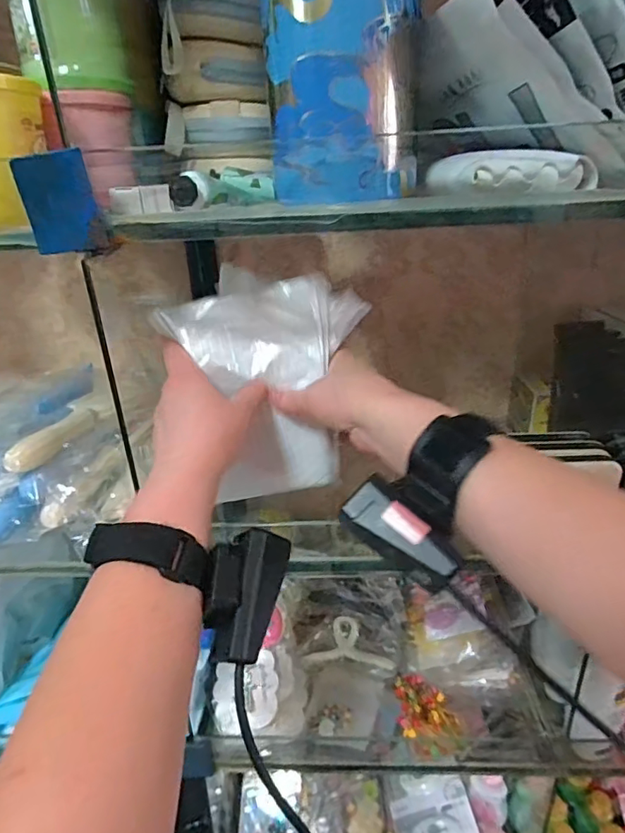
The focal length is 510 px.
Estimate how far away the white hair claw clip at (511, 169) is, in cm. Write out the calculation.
Edge pixels: (425, 173), (597, 171)
Actual size: about 10.7 cm
Apparent size = sqrt((597 - 425)^2 + (173 - 171)^2) = 172 px
Distance = focal length * actual size / apparent size = 510 * 10.7 / 172 = 31.7 cm
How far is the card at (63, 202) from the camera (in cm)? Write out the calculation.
Edge pixels: (46, 152), (79, 252)
Actual size: about 6.1 cm
Apparent size = sqrt((79 - 46)^2 + (252 - 152)^2) = 105 px
Distance = focal length * actual size / apparent size = 510 * 6.1 / 105 = 29.6 cm
